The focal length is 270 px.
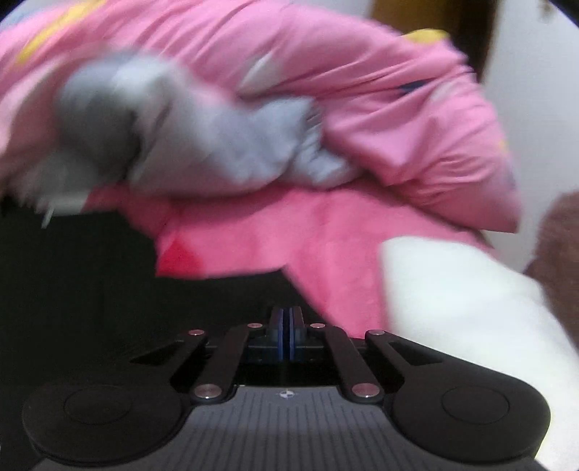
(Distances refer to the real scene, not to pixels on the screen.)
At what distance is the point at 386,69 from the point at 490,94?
1417 mm

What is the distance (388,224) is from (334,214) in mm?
65

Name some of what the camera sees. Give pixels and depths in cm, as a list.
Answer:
- pink bed sheet [325, 246]: 24.2 cm

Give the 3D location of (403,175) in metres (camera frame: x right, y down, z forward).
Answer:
(0.143, -0.088, 0.304)

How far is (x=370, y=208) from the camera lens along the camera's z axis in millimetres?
313

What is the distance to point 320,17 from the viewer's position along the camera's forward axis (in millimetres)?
227

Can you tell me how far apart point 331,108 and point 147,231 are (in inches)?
9.57

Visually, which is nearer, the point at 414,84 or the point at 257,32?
the point at 257,32

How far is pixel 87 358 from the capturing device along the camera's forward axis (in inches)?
4.41

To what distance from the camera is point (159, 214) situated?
9.20 inches

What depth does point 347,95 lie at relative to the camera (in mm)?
281

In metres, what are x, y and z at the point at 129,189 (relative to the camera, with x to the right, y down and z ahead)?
(-0.171, -0.063, 0.252)

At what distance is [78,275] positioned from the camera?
15.5 centimetres

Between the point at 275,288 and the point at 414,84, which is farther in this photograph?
the point at 414,84

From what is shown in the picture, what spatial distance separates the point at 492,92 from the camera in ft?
3.230

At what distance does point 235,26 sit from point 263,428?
32.8 centimetres

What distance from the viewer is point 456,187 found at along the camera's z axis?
0.923 ft

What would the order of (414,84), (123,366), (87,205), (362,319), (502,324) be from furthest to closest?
(414,84) → (87,205) → (362,319) → (502,324) → (123,366)
